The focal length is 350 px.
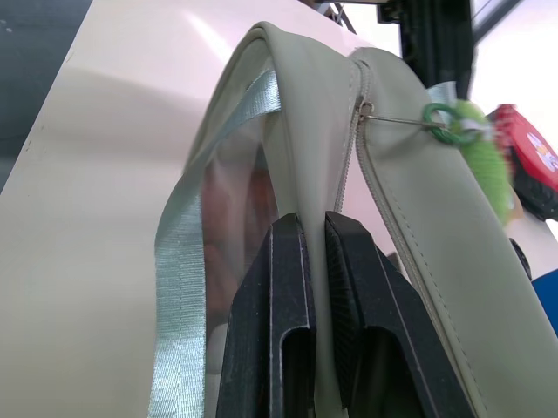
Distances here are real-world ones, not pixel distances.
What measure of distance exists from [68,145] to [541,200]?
0.686 meters

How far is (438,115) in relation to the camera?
0.413 ft

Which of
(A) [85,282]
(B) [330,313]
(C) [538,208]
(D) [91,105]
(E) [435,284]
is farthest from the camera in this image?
(C) [538,208]

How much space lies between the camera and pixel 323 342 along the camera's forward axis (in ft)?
0.227

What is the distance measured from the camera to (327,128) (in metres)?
0.099

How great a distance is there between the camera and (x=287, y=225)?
8.0 centimetres

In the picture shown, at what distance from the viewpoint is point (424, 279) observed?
0.307ft

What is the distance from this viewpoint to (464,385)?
0.265 feet

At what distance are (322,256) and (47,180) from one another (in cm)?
21.1

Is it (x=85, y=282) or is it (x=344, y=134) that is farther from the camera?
(x=85, y=282)

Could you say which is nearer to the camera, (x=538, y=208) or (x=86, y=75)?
(x=86, y=75)

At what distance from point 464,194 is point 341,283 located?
64mm

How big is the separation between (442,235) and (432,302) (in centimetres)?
2.1

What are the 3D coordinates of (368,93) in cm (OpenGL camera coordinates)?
(3.3, 4.0, -12.0)

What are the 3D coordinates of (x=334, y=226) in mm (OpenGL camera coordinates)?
(14, -4, -79)

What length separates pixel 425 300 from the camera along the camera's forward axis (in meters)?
0.090

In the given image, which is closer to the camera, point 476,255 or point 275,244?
point 275,244

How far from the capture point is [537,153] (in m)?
0.590

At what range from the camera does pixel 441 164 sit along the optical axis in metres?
0.115

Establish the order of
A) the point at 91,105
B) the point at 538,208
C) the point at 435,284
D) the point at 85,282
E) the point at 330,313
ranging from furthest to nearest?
the point at 538,208
the point at 91,105
the point at 85,282
the point at 435,284
the point at 330,313

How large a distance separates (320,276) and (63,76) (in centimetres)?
28.6

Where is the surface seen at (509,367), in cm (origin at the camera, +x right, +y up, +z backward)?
(5.7, -3.9, -8.3)

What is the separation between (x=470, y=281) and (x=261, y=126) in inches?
2.95
